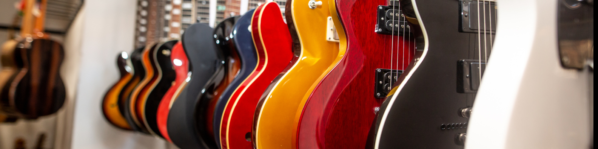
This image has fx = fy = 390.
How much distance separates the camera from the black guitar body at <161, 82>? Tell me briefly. About 1.96 m.
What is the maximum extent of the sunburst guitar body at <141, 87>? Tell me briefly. 0.42 m.
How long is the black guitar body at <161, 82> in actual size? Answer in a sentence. I make the black guitar body at <161, 82> about 0.45 m.
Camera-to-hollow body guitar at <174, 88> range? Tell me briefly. 1.84 m or so.
